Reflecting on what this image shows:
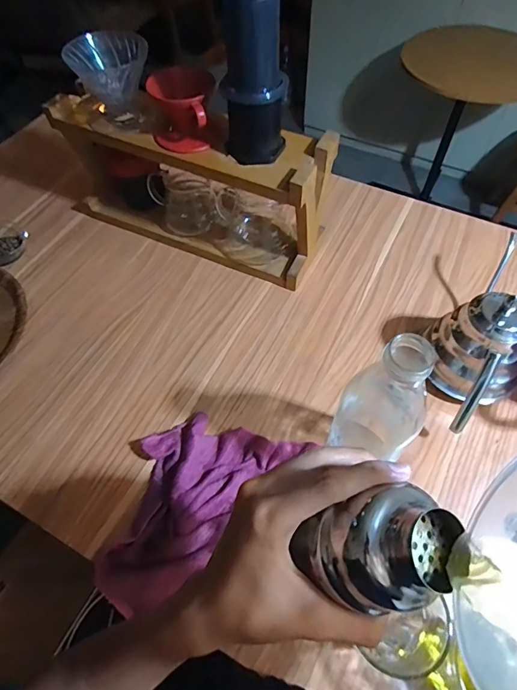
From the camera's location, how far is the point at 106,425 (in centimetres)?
59.0

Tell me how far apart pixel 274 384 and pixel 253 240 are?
26.3cm

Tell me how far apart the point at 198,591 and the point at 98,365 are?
0.45m

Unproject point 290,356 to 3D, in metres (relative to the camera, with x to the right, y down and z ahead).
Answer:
(0.050, 0.017, 0.645)

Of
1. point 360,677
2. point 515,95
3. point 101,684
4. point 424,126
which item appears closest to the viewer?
point 101,684

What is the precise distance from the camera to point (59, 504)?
53.2cm

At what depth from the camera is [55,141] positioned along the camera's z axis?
960 millimetres

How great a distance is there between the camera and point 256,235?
71.9cm

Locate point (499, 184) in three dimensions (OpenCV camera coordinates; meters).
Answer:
(1.288, -0.857, 2.224)

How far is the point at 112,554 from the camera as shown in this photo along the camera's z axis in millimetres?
473

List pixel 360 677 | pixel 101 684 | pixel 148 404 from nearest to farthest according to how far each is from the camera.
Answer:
1. pixel 101 684
2. pixel 360 677
3. pixel 148 404

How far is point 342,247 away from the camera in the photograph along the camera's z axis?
763 mm

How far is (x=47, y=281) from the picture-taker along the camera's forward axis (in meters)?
0.73

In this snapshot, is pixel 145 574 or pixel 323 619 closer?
pixel 323 619

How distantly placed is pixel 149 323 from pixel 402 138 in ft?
7.63

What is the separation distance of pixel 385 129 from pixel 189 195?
2.15 metres

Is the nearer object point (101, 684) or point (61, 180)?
point (101, 684)

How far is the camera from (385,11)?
6.618 ft

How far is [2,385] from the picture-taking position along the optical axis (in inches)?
24.51

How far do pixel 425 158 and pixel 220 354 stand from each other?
2368 mm

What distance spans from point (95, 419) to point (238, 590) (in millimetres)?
414

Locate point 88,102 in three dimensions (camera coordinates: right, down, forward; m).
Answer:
(-0.279, -0.396, 0.679)

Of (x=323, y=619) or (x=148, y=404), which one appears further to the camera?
(x=148, y=404)
